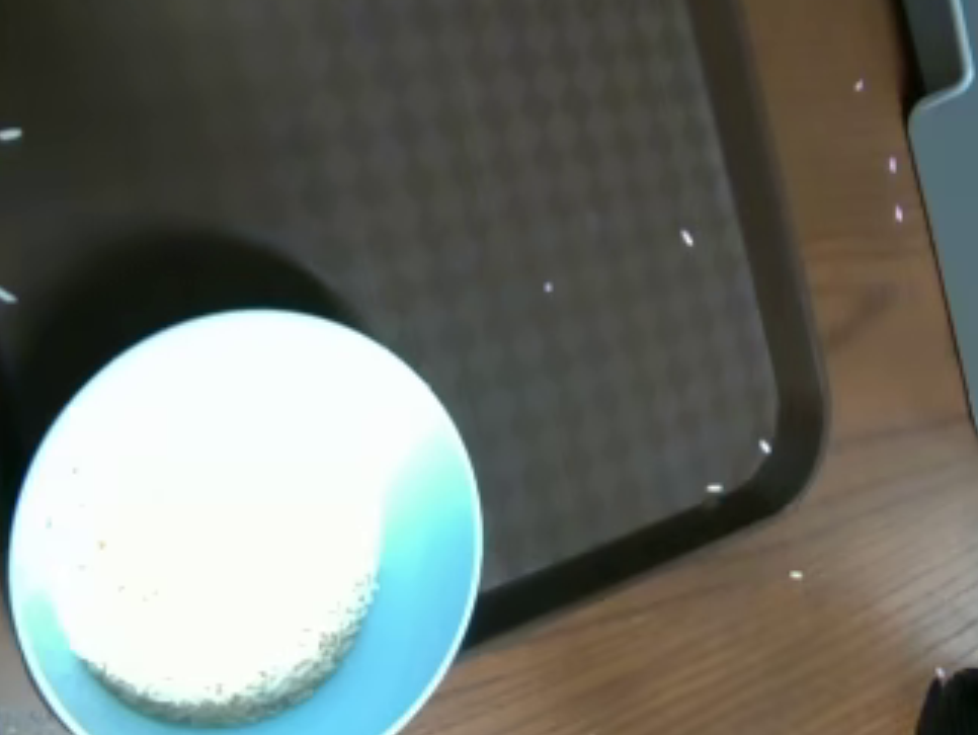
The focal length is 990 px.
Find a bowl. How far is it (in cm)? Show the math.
Location: (259, 411)
Endpoints: (37, 449), (450, 655)
Size in the image = √((450 - 37)² + (655 - 449)²) = 462 px
Real size ≈ 11.9 cm
Distance = focal length · real size / size in the image = 990 · 11.9 / 462 = 25.5 cm
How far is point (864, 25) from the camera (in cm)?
44.5
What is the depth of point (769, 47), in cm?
41.5
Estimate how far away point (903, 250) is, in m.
0.447
